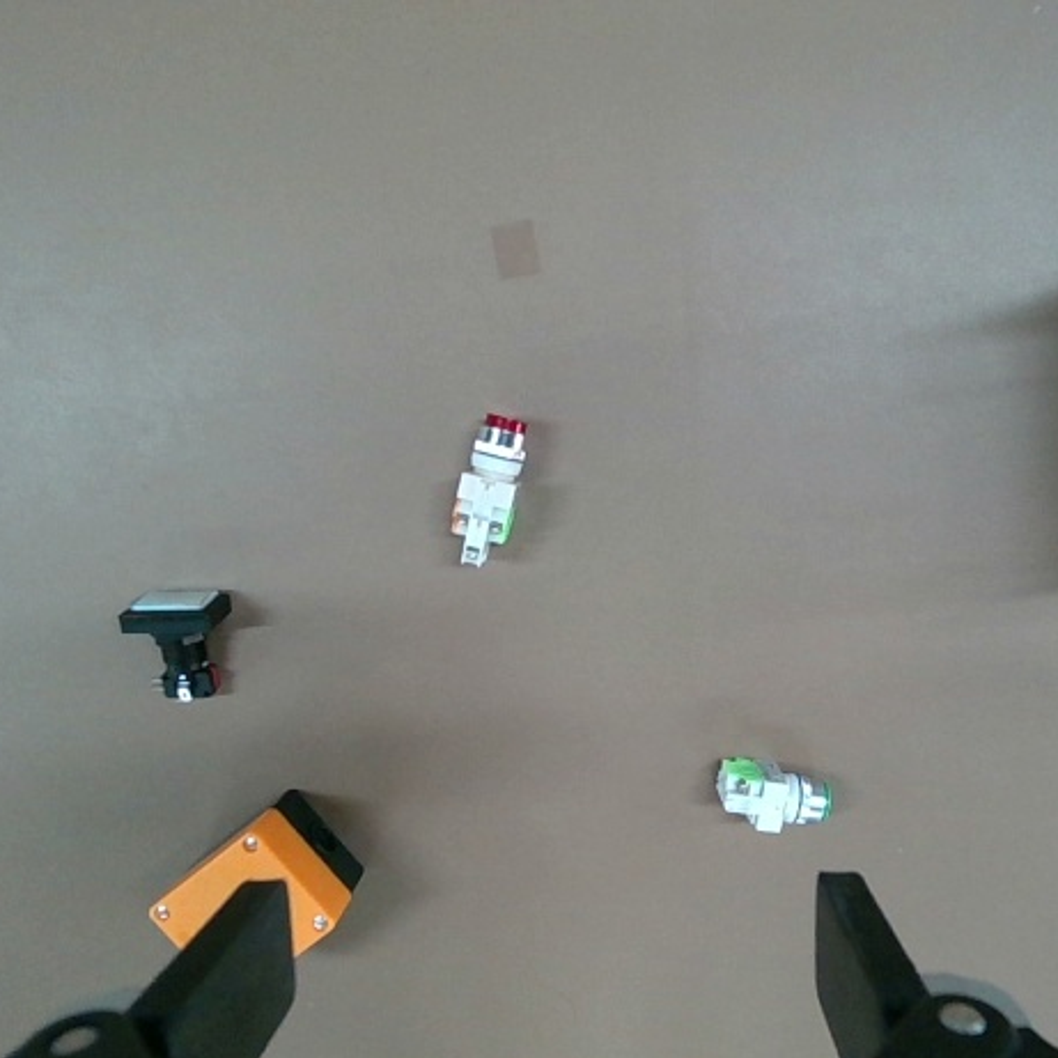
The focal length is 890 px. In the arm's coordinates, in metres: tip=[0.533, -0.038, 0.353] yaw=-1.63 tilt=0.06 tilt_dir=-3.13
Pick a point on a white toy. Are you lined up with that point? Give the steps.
White toy: at (483, 515)
Spot straight below the gripper: (595, 576)
Gap right in the image ~ -0.059 m
Gap up in the image ~ 0.041 m
Image right, in the arm's axes = (cos(yaw), sin(yaw)) = (cos(-1.63), sin(-1.63)) = (-0.059, -0.998)
Image up, in the arm's axes = (-sin(yaw), cos(yaw)) = (0.998, -0.059)
Move = gap right * image right + gap up * image up = -0.059 * (-0.059, -0.998) + 0.041 * (0.998, -0.059) = (0.044, 0.056) m
Target = tip + move = (0.533, -0.038) + (0.044, 0.056) = (0.577, 0.018) m
Length of the move = sqrt(0.044**2 + 0.056**2) = 0.071 m
Lined up (within 0.02 m)? 0.071 >= 0.02, so no
